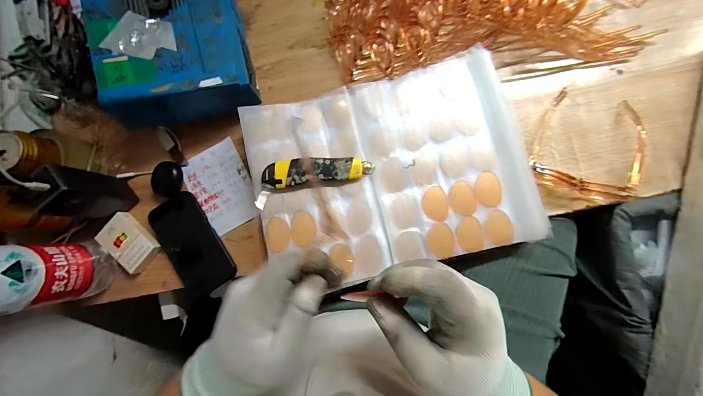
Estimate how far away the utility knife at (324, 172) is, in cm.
43.1
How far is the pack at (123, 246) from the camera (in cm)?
48.6
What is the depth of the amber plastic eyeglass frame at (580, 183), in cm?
45.3
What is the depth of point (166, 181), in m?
0.49
